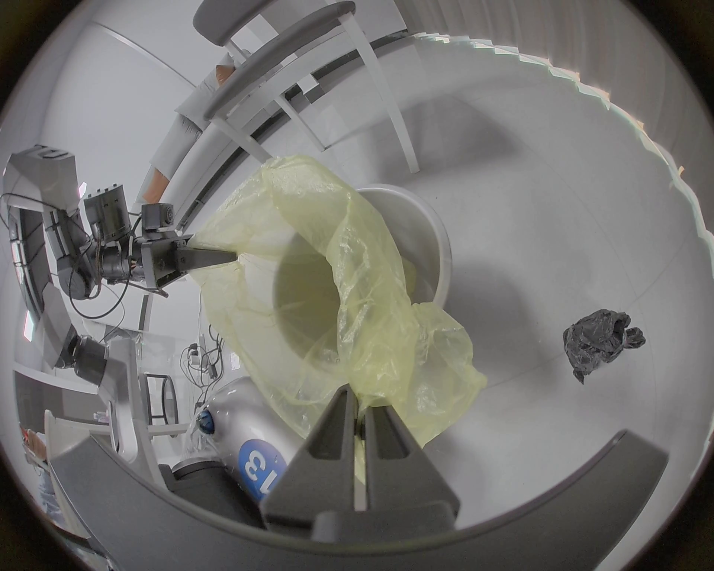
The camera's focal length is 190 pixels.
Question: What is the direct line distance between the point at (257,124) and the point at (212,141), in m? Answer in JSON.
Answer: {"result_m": 0.374}

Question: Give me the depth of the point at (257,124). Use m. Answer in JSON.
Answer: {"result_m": 1.088}

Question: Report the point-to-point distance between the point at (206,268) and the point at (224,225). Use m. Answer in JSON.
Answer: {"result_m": 0.059}

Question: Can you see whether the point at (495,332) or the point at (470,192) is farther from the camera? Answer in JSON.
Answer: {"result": "point at (470,192)"}

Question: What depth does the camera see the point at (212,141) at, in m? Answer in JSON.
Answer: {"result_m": 1.046}

